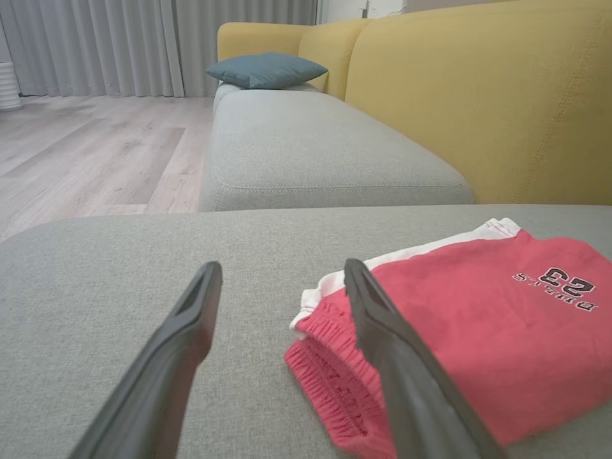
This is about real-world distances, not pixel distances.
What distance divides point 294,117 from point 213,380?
85.4cm

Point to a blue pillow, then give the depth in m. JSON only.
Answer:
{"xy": [266, 69], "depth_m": 1.532}

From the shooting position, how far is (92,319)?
0.220m

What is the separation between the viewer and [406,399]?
2.47 inches

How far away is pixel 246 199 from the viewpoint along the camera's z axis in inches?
21.93

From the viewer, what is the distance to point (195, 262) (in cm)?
28.8

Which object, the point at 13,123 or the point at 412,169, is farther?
the point at 13,123

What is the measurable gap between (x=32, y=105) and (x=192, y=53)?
158.4 cm

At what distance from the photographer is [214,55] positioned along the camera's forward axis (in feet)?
10.599

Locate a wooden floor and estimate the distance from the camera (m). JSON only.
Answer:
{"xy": [32, 166], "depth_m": 1.402}

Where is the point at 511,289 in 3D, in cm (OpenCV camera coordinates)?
(15.6, 4.6, 24.3)

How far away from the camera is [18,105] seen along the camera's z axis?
243.4 cm

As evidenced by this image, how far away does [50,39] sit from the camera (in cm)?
282.1

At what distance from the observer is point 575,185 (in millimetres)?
620

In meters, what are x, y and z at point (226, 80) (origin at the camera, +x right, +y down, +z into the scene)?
(-0.415, -0.779, 1.623)

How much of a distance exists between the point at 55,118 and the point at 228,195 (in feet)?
8.392

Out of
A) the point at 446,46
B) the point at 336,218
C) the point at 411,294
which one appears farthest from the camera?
the point at 446,46

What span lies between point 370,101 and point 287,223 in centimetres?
104.5

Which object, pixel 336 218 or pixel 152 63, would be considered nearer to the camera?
pixel 336 218
